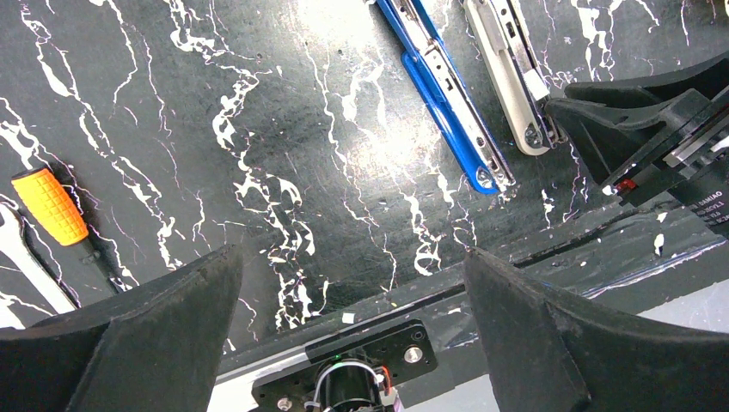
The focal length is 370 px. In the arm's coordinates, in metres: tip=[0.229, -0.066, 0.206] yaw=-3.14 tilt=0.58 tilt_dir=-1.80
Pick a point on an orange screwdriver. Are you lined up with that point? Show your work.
Orange screwdriver: at (44, 196)
Spot straight below the gripper: (322, 164)
Gap right in the picture ≈ -0.217 m
Gap up in the picture ≈ -0.017 m
Picture right, in the arm's axes = (cos(yaw), sin(yaw)) = (cos(-3.14), sin(-3.14)) = (-1.000, -0.002)
Picture up, in the arm's axes = (-sin(yaw), cos(yaw)) = (0.002, -1.000)
Move = gap right · picture right + gap up · picture up = -0.217 · (-1.000, -0.002) + (-0.017) · (0.002, -1.000) = (0.217, 0.017) m
Target = tip + move = (0.229, -0.066) + (0.217, 0.017) = (0.446, -0.049) m
Length of the move = √(0.217² + 0.017²) = 0.218 m
Lined up (within 0.02 m)? 0.218 ≥ 0.02, so no
